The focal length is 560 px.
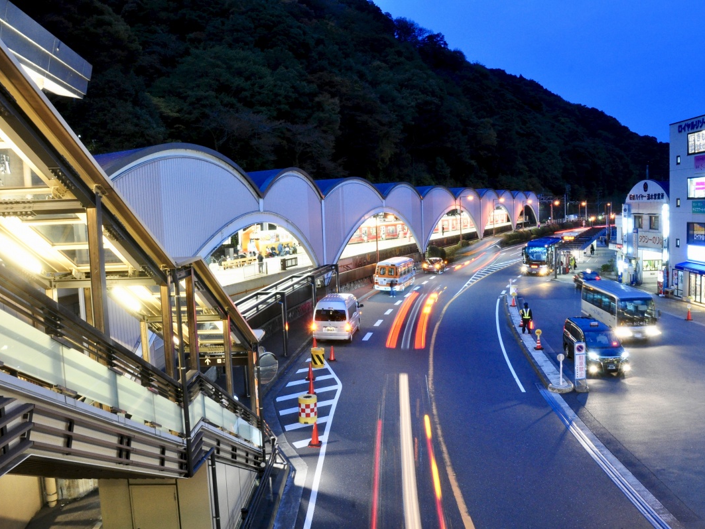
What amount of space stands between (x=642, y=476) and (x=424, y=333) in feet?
47.5

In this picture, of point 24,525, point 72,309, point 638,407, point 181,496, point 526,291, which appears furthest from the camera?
point 526,291

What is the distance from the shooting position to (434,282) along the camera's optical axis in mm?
42698

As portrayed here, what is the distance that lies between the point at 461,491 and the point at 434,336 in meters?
14.1

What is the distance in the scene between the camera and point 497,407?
15233 millimetres

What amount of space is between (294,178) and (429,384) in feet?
49.7

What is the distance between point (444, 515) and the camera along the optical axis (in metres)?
9.63

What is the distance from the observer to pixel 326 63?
64.3 metres

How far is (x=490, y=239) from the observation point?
71.2 metres

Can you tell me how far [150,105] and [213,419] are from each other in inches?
1369

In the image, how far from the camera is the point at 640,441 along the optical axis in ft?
40.9

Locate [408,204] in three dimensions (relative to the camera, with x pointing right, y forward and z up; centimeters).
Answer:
(507, 5058, 547)

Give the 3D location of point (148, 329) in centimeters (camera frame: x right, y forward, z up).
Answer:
(-401, 1116, -128)

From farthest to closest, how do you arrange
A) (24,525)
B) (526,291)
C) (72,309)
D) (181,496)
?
(526,291) > (72,309) > (24,525) > (181,496)

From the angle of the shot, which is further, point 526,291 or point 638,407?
point 526,291

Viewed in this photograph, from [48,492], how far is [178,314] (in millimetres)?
6579

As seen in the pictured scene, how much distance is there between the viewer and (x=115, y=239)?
5596 millimetres

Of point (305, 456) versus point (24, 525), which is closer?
point (24, 525)

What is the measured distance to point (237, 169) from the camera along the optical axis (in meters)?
22.4

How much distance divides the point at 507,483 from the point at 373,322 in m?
17.2

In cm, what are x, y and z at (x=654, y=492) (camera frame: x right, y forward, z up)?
(555, 1009, -419)

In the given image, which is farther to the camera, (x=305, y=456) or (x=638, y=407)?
(x=638, y=407)

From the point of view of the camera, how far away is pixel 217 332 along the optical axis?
11.5 metres
